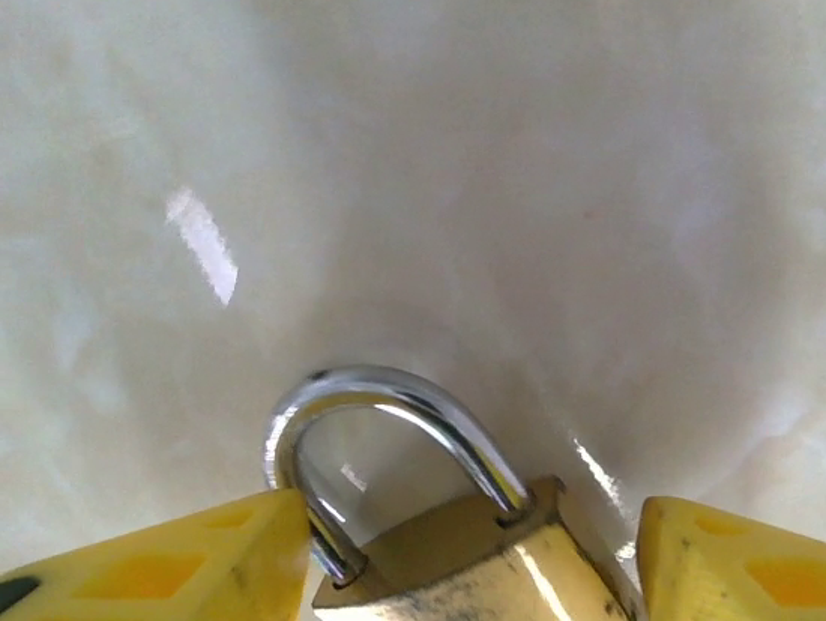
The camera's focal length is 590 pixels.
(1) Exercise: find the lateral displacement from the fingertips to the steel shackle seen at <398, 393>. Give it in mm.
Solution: Left 12 mm.
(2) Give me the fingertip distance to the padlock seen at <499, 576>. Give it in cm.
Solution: 1.4 cm.
